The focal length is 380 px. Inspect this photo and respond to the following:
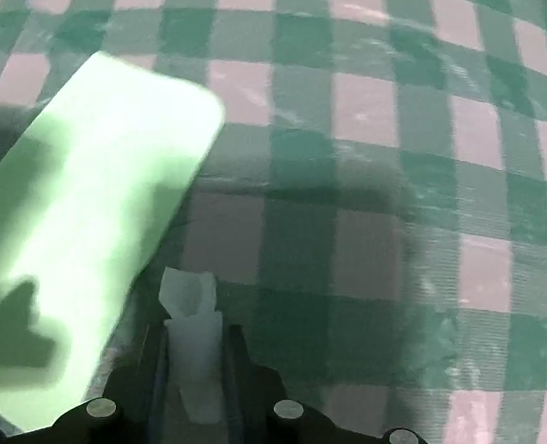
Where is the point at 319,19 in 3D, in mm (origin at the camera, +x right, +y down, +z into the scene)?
(28, -102, 174)

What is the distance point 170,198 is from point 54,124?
0.068m

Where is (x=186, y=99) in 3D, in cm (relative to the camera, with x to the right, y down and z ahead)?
(-3.7, -5.5, 16.0)

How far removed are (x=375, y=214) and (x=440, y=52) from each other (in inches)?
3.94

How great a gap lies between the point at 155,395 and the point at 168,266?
6.9cm

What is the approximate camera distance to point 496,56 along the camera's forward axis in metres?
0.175

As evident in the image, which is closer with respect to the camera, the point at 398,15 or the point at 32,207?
the point at 32,207

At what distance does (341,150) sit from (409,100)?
0.046 metres

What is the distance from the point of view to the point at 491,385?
0.134 metres

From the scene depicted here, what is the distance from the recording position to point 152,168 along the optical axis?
0.493 feet

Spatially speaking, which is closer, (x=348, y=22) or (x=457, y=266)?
(x=457, y=266)

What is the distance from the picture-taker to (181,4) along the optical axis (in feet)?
0.566

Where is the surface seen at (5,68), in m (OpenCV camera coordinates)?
(-0.138, -0.087, 0.155)

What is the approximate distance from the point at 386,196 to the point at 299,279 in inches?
2.03

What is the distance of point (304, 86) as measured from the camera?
0.545 ft

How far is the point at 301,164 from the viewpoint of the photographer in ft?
0.516

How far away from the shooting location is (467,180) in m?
0.160

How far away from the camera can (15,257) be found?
0.132m

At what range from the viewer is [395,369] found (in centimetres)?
13.5

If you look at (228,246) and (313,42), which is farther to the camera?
(313,42)

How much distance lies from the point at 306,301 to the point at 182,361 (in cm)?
5.2
